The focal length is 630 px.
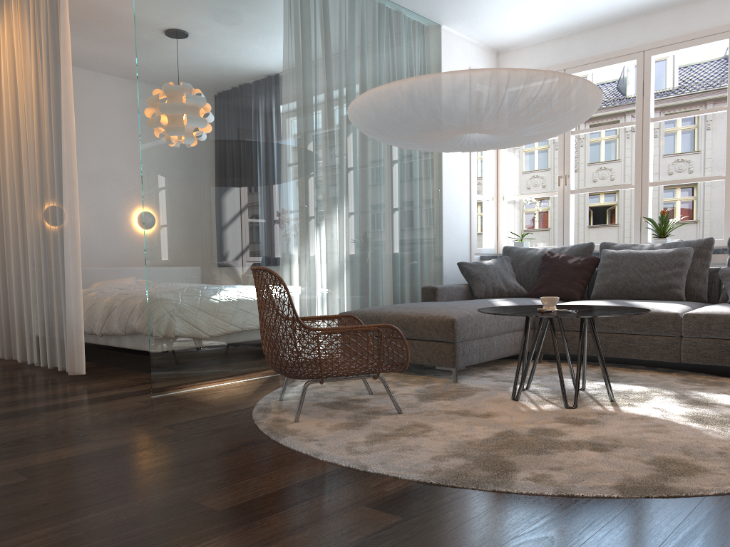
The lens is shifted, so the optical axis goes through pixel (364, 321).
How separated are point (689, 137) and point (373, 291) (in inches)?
2329

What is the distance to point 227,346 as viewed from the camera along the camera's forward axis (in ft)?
12.8

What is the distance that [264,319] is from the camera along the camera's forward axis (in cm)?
292

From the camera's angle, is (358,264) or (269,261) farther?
(358,264)

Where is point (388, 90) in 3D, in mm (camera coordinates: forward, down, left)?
(3224, -1177, -122)

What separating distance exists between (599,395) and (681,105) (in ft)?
200

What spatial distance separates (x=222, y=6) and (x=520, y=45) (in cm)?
328

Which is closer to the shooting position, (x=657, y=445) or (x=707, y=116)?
(x=657, y=445)

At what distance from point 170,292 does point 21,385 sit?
1.27 metres

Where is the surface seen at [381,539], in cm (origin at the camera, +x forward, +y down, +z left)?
(162, 56, -4)

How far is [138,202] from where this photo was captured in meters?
6.94

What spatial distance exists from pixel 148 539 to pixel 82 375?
3.03 metres

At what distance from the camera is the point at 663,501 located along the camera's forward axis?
6.08ft

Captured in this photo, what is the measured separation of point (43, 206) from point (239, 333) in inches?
65.2

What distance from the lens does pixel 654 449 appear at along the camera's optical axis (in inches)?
92.2

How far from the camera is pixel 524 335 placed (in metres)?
3.28

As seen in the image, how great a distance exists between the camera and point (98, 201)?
6604 mm

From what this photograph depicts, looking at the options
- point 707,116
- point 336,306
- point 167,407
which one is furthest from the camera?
point 707,116

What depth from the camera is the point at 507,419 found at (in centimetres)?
284

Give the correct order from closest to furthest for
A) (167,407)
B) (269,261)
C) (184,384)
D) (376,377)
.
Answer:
(376,377) < (167,407) < (184,384) < (269,261)

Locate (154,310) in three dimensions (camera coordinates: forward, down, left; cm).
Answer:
(352, -6, 118)

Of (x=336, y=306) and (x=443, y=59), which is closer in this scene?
(x=336, y=306)

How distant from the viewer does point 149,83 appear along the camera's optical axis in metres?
3.44
